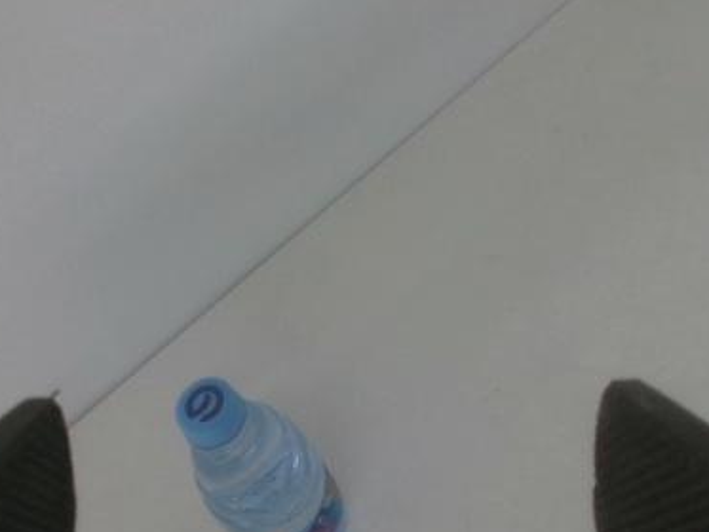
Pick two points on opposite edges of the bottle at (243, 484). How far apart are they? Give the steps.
Actual span ≈ 6.4 cm
Edge pixels: (211, 513), (302, 433)
Span in the image = √((302 − 211)² + (513 − 433)²) = 121 px
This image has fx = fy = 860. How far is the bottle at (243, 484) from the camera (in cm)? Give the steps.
Depth = focal length × actual span ÷ span in the image = 860 × 6.4 ÷ 121 = 45.5 cm
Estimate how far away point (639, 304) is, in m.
0.567
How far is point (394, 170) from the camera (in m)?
0.710
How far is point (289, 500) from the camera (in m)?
0.452
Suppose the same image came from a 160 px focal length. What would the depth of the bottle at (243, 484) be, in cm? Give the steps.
Depth = focal length × actual span ÷ span in the image = 160 × 6.4 ÷ 121 = 8.5 cm
